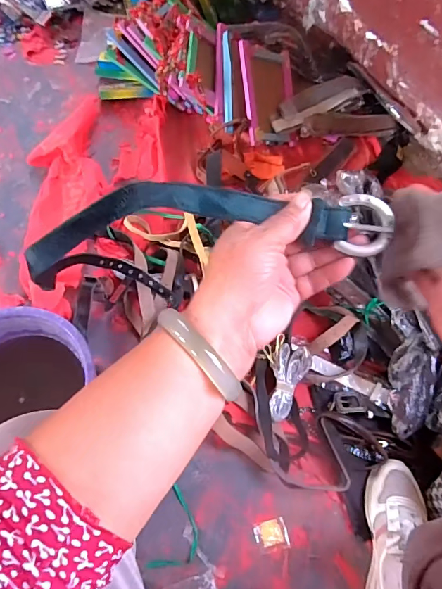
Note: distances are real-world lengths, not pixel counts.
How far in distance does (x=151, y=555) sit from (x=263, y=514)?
0.657 ft

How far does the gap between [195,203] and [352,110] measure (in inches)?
35.92

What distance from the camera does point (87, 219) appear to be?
35.7cm

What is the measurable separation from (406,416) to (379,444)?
69 mm

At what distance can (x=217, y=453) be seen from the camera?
0.762 m

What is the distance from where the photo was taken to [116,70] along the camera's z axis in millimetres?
1110

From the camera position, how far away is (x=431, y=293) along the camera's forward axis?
320 millimetres

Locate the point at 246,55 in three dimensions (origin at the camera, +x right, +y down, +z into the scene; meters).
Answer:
(0.058, -0.537, 0.929)

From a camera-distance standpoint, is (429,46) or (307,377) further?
(429,46)

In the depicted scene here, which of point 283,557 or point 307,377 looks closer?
point 283,557

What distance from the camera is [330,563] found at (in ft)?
2.273

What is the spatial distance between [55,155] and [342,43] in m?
0.802

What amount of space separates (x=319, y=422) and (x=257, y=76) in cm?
76.8

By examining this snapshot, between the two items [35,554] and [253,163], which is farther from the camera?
[253,163]

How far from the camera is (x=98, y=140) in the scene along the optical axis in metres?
1.052

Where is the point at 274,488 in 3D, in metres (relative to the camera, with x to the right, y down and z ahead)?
(0.095, 0.342, 0.735)

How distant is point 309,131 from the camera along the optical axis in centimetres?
99.6

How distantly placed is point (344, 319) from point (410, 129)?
0.556 meters

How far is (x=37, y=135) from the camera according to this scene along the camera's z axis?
1.076 meters

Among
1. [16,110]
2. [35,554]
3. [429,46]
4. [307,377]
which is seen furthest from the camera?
[16,110]

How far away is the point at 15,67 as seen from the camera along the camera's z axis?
1140 millimetres

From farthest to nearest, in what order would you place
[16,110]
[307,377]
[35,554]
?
1. [16,110]
2. [307,377]
3. [35,554]

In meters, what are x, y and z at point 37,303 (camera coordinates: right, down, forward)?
(-0.330, 0.016, 0.752)
